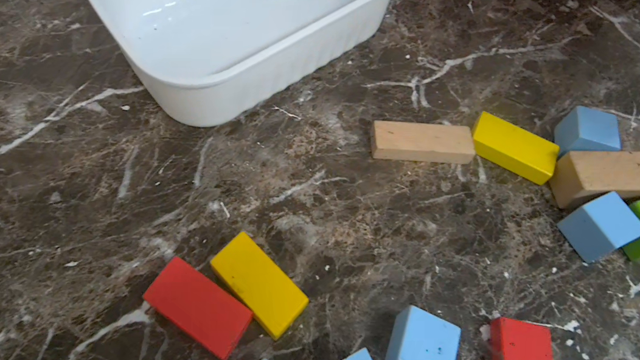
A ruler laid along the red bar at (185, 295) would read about 60 millimetres.
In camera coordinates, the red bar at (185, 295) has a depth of 243 millimetres.
